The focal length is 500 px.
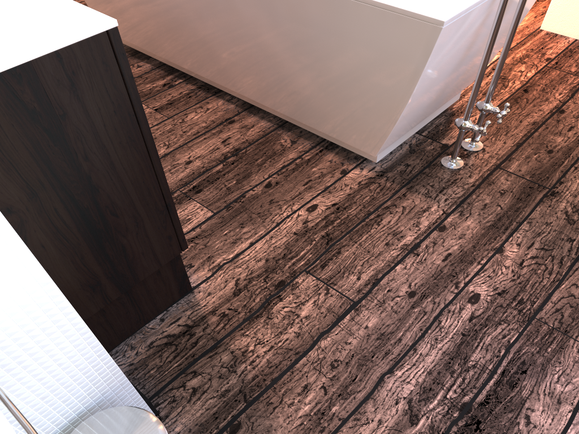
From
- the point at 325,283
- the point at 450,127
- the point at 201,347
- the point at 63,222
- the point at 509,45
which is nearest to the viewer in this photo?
the point at 63,222

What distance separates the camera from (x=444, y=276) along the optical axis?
160 cm

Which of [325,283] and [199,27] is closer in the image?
[325,283]

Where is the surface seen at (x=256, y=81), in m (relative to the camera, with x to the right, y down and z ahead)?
(-0.13, -0.64, 2.04)

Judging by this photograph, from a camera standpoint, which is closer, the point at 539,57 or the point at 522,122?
the point at 522,122

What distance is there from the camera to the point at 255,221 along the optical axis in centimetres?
179

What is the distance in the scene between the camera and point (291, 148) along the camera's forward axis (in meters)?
2.08

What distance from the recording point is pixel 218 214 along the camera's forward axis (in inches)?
71.5

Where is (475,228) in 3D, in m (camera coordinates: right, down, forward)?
(0.65, -0.03, 1.74)

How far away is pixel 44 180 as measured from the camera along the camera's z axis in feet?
3.12

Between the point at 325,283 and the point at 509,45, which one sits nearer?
the point at 325,283

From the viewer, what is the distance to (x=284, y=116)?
2.17 metres

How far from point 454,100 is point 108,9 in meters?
1.73

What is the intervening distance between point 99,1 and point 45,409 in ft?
7.20

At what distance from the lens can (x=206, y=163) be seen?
202 cm

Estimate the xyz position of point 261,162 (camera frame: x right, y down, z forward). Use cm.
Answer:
(-11, -30, 202)

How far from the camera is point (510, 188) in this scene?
1.87 m

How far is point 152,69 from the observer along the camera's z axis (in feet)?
8.44

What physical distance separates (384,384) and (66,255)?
0.87 m

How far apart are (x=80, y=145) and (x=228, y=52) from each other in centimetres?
123

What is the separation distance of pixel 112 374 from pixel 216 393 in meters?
0.37

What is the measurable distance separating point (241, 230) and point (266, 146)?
492mm

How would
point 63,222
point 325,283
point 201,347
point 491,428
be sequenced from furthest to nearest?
point 325,283 > point 201,347 > point 491,428 > point 63,222
